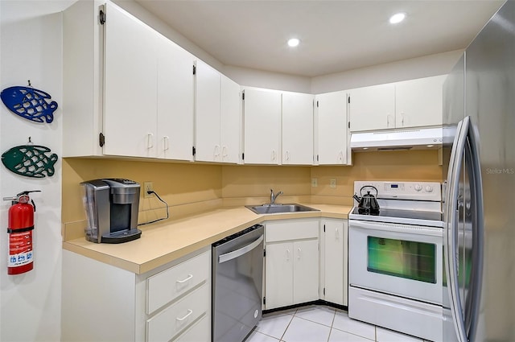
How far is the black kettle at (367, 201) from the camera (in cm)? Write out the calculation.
Edges: (366, 185), (366, 214)
Physical span ≈ 29.9 cm
Span in the image = 214 − 185 = 29 px
Focal length ≈ 230 px
Distance = focal length × physical span / span in the image = 230 × 29.9 / 29 = 237.1 cm
